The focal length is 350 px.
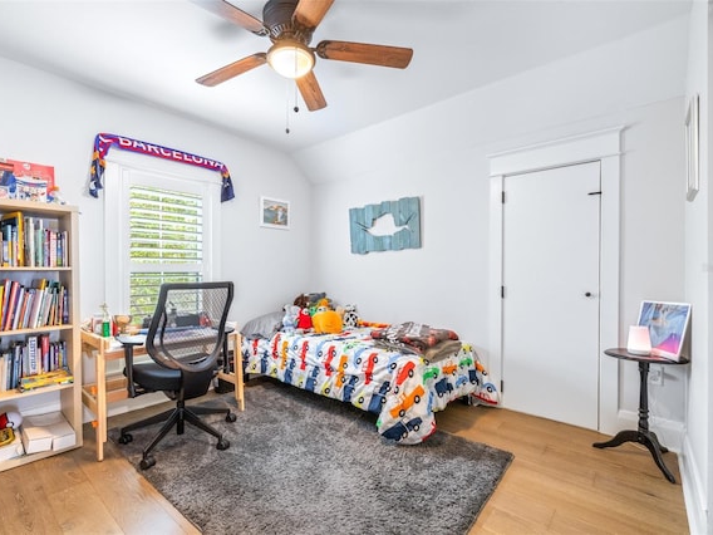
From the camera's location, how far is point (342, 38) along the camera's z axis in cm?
223

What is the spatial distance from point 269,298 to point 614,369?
3284 mm

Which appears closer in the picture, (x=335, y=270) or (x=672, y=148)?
(x=672, y=148)

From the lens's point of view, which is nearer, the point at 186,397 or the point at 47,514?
the point at 47,514

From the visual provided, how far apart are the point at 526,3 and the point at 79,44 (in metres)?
2.71

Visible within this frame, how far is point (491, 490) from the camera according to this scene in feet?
6.26

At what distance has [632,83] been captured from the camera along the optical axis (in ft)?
7.97

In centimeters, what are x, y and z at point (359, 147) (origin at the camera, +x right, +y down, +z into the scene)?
(3, -130, 384)

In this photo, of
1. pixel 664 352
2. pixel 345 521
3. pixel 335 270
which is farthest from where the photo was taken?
pixel 335 270

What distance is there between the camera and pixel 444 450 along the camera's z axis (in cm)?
233

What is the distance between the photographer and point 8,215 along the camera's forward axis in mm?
2184

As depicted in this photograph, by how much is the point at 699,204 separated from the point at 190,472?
2.99 m

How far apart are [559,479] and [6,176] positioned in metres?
3.87

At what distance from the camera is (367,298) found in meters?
4.09

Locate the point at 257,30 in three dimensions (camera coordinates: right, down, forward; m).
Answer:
(-0.51, -1.22, 1.81)

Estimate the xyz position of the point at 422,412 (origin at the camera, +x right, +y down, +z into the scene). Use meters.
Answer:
(0.44, 0.98, 2.41)

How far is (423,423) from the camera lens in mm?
2394

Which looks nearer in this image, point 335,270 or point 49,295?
point 49,295

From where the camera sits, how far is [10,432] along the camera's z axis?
214 cm

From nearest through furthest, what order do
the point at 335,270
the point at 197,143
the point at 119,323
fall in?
the point at 119,323 < the point at 197,143 < the point at 335,270

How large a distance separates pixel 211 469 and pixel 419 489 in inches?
47.4

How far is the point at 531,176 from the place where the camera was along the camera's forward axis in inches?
117

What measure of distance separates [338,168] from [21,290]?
310 centimetres
